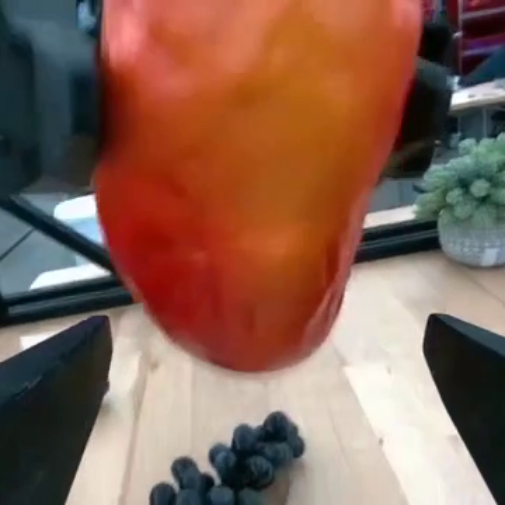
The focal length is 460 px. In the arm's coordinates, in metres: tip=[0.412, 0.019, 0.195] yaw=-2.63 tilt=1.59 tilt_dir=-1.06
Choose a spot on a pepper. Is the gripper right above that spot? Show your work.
Pepper: at (250, 167)
Going straight down, the gripper lands: below the image
Error right in the image ≈ 0.002 m
Error up in the image ≈ -0.018 m, ignoring height (the point only appears above the landing spot because of the viewpoint)
Image right, in the arm's axes = (cos(yaw), sin(yaw)) = (cos(-2.63), sin(-2.63)) = (-0.872, -0.490)
Image up, in the arm's axes = (-sin(yaw), cos(yaw)) = (0.490, -0.872)
Move = error right · image right + error up · image up = 0.002 · (-0.872, -0.490) + (-0.018) · (0.490, -0.872) = (-0.011, 0.015) m
Target = tip + move = (0.412, 0.019) + (-0.011, 0.015) = (0.401, 0.034) m
Distance to move = √((-0.011)² + 0.015²) = 0.019 m
Lined up (within 0.02 m)? 0.019 < 0.02, so yes
